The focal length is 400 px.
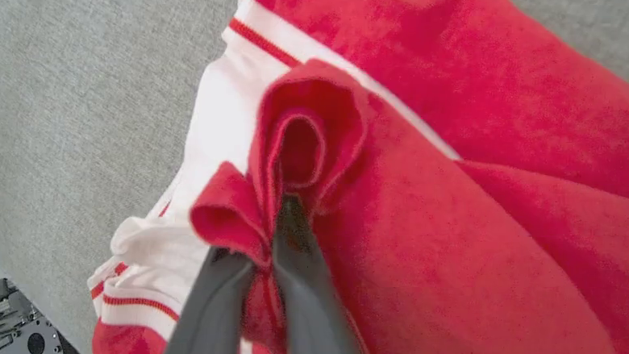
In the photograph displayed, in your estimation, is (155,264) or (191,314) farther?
(155,264)

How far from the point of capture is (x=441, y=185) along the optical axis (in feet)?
0.356

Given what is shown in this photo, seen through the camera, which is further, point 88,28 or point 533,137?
point 88,28

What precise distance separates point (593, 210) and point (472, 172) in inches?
1.13

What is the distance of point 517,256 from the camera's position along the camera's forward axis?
104 millimetres

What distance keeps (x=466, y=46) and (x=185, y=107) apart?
3.98 inches

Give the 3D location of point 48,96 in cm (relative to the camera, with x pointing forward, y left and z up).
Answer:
(17.4, 12.7, 3.8)

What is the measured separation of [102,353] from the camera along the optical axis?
14.8 cm

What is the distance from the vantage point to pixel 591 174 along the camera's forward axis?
112 mm

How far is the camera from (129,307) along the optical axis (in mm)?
147

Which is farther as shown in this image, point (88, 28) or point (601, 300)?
point (88, 28)

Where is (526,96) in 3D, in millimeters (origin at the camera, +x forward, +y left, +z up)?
(113, -57, 22)

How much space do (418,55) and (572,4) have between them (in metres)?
0.050

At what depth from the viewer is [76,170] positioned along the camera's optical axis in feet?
0.560

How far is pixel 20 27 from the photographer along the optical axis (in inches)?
7.02

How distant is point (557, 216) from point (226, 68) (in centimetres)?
10.2

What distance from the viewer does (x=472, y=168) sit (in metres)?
0.114

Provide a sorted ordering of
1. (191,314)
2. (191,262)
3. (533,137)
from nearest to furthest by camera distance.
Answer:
(191,314), (533,137), (191,262)

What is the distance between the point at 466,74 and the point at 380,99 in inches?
0.99

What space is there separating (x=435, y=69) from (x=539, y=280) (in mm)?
60

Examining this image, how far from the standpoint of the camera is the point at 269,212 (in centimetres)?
9.0

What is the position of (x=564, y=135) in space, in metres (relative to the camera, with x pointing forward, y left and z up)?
(0.112, -0.065, 0.011)

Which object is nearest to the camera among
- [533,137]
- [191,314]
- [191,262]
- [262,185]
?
[191,314]
